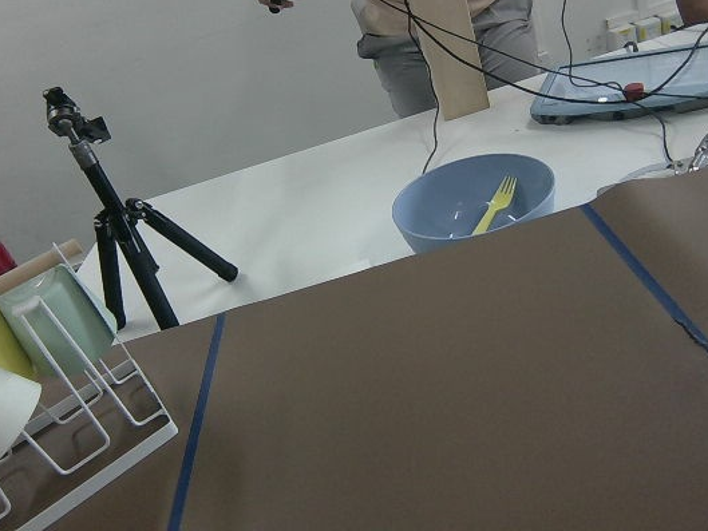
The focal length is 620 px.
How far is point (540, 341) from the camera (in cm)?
49.5
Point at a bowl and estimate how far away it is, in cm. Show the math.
Position in the image: (438, 210)
Edges: (393, 221), (552, 172)
Size in the image = sqrt((552 - 393)^2 + (221 - 172)^2) = 166 px
True size: about 19.6 cm
Depth = focal length * true size / size in the image = 620 * 19.6 / 166 = 73.2 cm
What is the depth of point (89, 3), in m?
2.219
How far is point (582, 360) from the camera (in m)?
0.465
